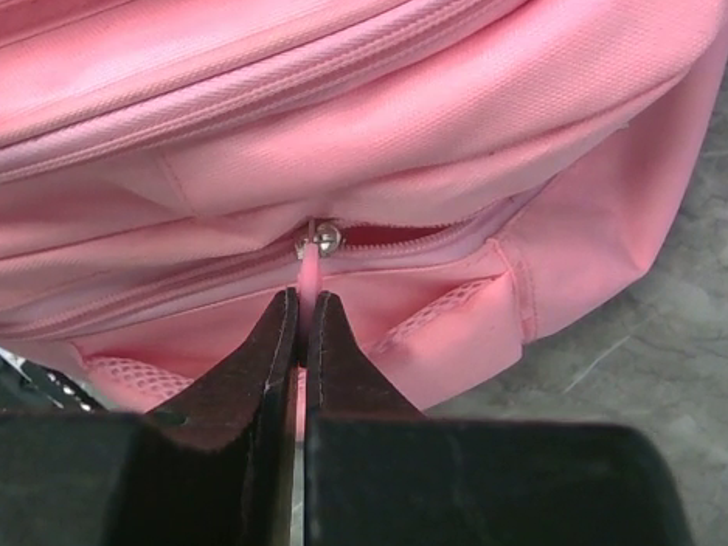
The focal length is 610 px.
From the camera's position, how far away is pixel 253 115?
11.7 cm

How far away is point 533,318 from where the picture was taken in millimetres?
180

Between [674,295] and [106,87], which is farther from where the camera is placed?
[674,295]

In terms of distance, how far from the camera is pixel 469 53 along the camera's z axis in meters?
0.115

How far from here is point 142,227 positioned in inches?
5.46

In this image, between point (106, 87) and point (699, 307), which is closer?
point (106, 87)

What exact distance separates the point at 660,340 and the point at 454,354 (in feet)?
0.316

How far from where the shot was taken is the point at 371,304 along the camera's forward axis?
6.66 inches

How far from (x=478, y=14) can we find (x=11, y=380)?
0.943 ft

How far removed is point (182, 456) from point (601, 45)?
4.22 inches

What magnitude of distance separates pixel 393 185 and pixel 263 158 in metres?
0.029

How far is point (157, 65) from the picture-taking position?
4.36 inches

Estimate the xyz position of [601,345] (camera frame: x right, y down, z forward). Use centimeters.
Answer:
(8.7, 2.6, 23.1)

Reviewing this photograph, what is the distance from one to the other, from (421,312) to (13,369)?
0.230 m

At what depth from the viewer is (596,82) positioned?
117mm

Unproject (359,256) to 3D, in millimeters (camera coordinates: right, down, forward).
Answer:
(-1, -4, 152)

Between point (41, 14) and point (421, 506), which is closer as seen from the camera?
point (421, 506)

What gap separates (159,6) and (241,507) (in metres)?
0.098

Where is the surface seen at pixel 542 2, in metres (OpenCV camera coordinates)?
(0.034, -0.051, 0.113)

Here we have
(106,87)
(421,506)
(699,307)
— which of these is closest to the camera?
(421,506)

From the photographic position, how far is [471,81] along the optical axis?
115 mm

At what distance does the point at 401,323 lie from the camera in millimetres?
175

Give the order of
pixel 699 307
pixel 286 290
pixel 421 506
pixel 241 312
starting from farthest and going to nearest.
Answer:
pixel 699 307 → pixel 241 312 → pixel 286 290 → pixel 421 506
